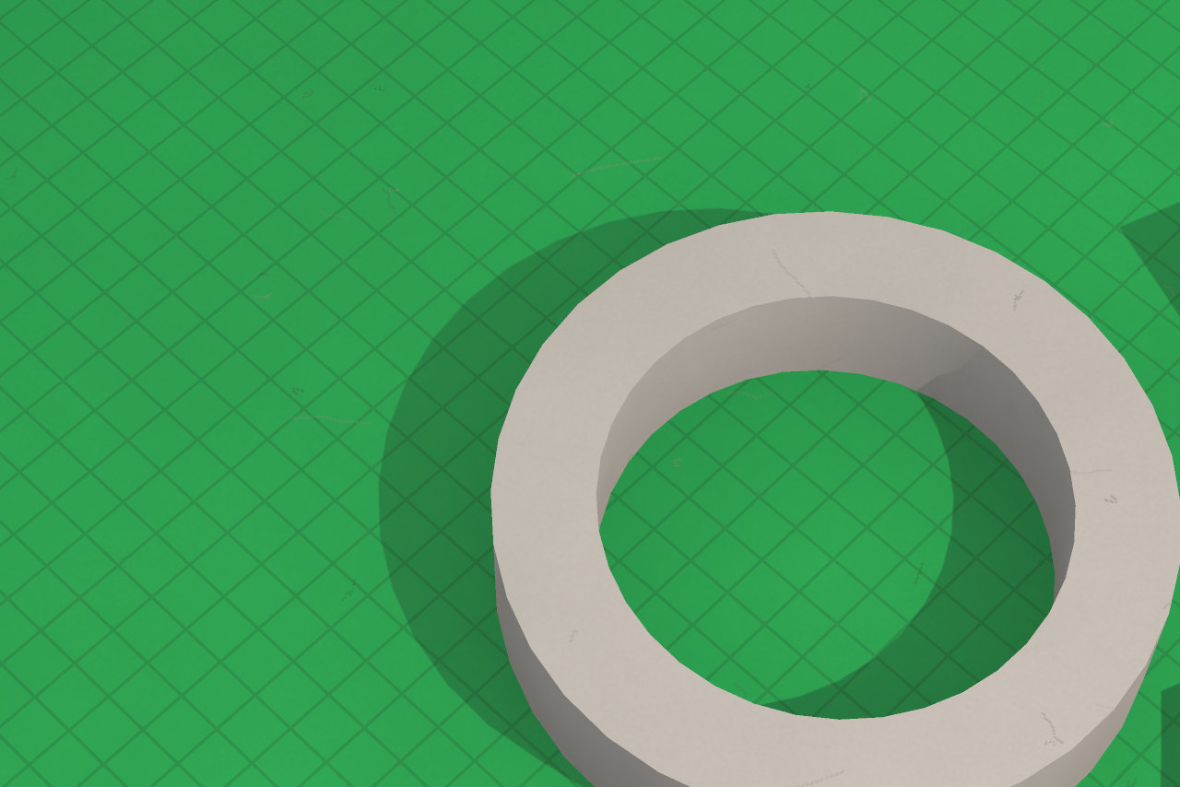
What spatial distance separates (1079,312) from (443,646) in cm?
11.8

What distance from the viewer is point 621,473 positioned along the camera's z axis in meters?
0.51

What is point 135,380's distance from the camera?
1.700 ft

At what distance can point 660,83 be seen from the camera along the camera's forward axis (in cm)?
55.0

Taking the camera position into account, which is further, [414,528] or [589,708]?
[414,528]

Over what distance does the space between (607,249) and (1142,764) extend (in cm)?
12.9

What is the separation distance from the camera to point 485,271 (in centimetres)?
52.9

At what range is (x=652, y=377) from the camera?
0.50m

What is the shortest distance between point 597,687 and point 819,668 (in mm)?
46

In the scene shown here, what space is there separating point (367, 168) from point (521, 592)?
10.3 centimetres

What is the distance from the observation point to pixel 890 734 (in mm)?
460

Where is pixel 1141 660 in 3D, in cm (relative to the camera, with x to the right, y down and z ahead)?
(8.5, 4.1, 46.6)

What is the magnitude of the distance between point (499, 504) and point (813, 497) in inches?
2.32

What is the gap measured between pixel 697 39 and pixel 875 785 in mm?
161

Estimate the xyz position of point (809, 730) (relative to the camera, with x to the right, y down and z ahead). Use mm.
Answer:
(33, 51, 460)

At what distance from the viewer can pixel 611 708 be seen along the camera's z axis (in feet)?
1.51

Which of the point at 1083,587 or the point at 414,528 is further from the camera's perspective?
the point at 414,528

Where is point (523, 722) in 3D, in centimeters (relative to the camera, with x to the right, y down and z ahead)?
(-1.1, 5.3, 48.6)

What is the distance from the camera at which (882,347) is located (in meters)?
0.51

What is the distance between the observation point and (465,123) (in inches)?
21.46

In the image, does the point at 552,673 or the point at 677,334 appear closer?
the point at 552,673
